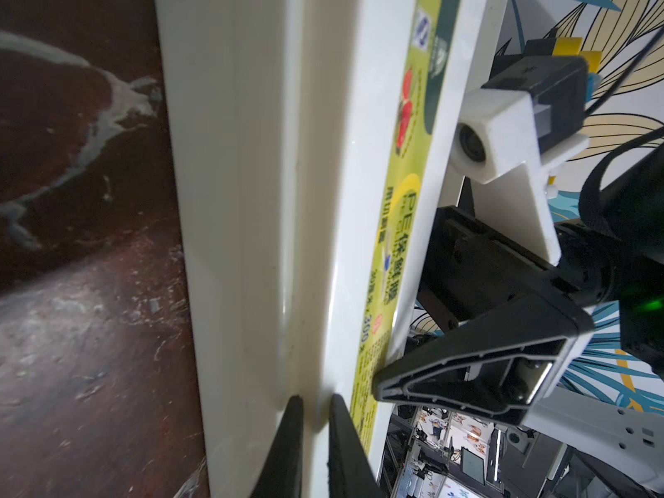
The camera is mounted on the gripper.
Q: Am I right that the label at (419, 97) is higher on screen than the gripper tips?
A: yes
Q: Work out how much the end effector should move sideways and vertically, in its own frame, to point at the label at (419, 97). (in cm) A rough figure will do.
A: right: 3cm / up: 9cm
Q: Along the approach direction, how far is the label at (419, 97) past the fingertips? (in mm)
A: roughly 21mm
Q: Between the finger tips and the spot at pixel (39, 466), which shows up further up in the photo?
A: the finger tips
